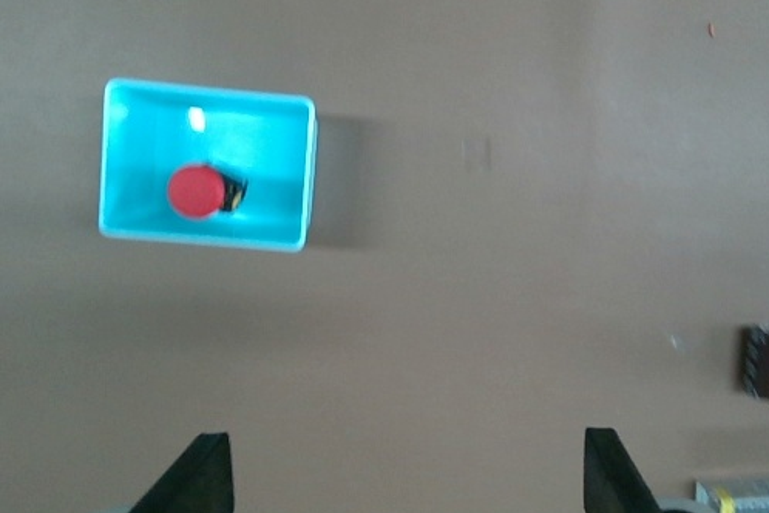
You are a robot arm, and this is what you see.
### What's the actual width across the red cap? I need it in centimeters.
3.8cm.

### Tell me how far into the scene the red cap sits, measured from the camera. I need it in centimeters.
41.4cm.

